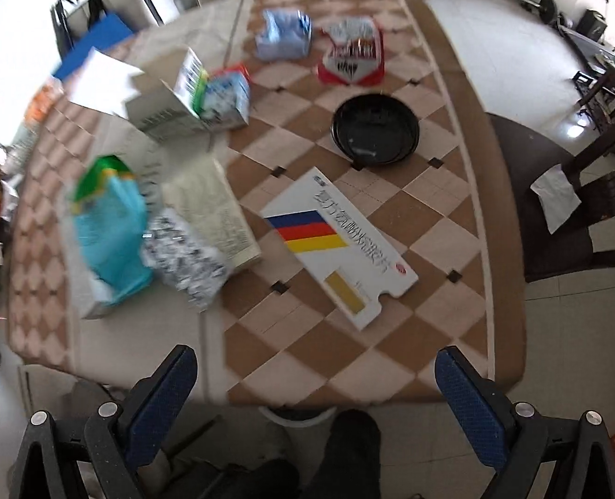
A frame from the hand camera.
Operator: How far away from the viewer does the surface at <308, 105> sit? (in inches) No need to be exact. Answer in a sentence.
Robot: The estimated depth of the surface at <308, 105> from the camera is 12 in.
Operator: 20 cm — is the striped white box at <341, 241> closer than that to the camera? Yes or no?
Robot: no
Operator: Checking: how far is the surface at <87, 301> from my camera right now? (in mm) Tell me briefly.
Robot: The surface at <87, 301> sits 272 mm from the camera.
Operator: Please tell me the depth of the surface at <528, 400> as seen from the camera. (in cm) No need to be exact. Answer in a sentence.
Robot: Measured from the camera, the surface at <528, 400> is 73 cm away.
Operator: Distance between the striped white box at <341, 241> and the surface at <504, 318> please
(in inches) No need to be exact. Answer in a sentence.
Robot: A straight line from the striped white box at <341, 241> to the surface at <504, 318> would be 7 in long.
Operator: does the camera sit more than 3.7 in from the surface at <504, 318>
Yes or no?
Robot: yes
